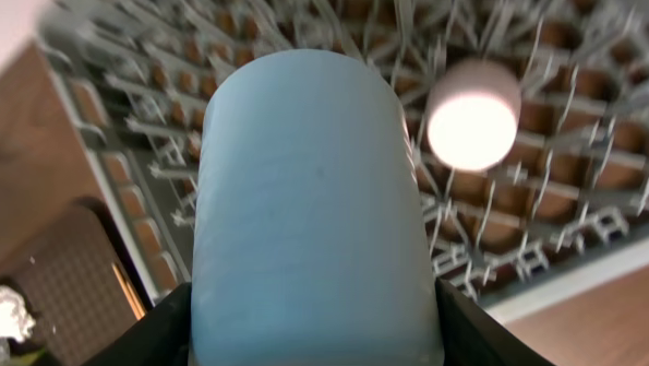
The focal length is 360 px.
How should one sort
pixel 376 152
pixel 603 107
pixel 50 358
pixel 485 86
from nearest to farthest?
pixel 376 152 → pixel 485 86 → pixel 603 107 → pixel 50 358

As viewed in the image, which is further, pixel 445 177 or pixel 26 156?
pixel 26 156

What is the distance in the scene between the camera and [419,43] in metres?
0.341

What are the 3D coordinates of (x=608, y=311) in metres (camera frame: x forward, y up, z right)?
(0.313, -0.114, 0.251)

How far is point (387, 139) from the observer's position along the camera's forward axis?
98 mm

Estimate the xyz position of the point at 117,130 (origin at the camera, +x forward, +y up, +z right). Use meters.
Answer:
(0.389, 0.058, -0.230)

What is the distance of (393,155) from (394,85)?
10.70 inches

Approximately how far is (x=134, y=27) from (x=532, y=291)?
0.515 meters

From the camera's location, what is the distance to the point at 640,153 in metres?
0.296

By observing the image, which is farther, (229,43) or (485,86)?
(229,43)

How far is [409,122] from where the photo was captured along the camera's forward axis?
0.348 meters

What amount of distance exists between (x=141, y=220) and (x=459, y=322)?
34.4cm

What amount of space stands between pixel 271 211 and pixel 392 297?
3.2 centimetres

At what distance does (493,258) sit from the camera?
0.320 metres

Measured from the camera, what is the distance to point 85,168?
47.5cm

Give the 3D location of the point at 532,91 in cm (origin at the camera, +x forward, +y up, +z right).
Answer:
(31.7, 8.2, 18.7)

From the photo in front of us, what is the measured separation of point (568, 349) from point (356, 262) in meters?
0.353

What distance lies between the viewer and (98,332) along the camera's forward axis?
46.4 centimetres

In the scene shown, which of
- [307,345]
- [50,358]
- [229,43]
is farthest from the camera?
[50,358]

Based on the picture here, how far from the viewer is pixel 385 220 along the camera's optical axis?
8.4 cm

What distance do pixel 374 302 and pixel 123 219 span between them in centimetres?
33.2

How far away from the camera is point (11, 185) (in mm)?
514

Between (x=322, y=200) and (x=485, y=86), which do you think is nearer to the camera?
(x=322, y=200)
